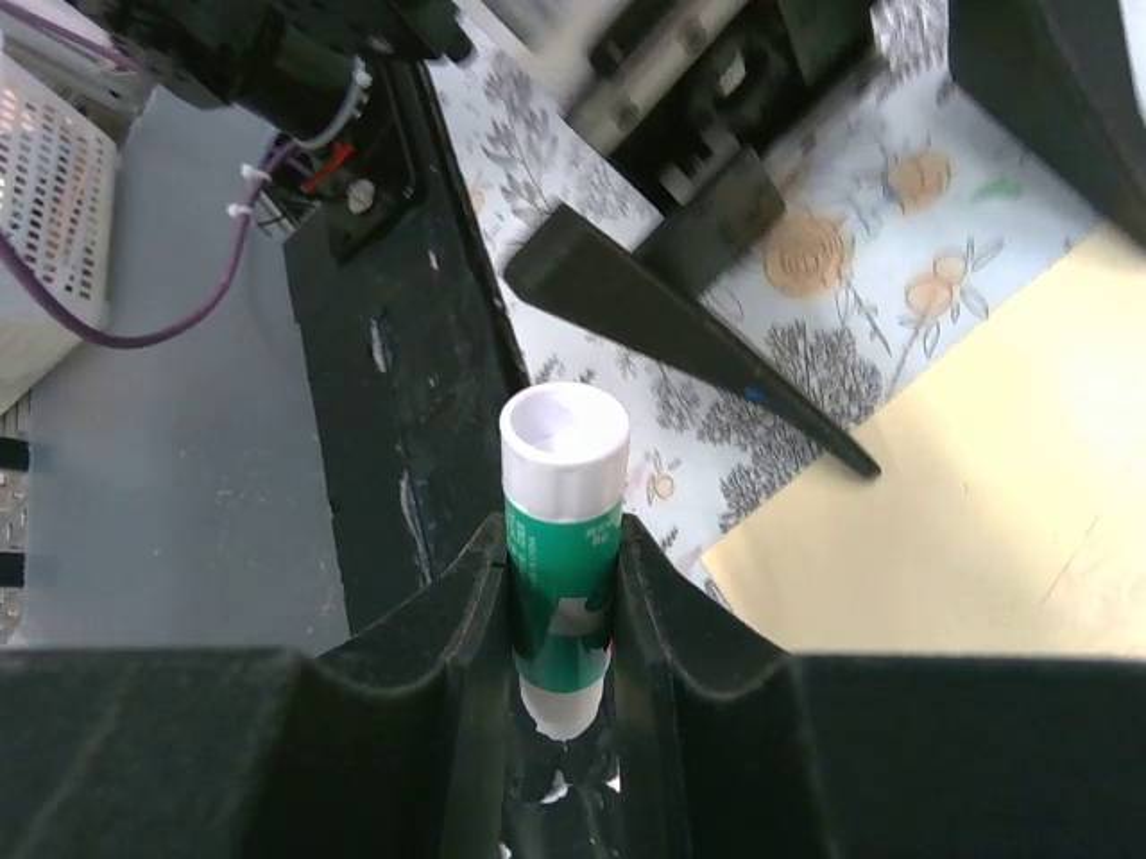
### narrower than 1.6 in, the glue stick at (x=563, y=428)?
yes

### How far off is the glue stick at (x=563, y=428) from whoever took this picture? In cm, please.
In this image, the depth of the glue stick at (x=563, y=428) is roughly 10.7 cm.

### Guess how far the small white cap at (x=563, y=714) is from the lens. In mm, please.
From the lens, the small white cap at (x=563, y=714) is about 141 mm away.

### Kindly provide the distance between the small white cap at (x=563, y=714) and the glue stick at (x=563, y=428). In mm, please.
The Euclidean distance from the small white cap at (x=563, y=714) to the glue stick at (x=563, y=428) measures 67 mm.

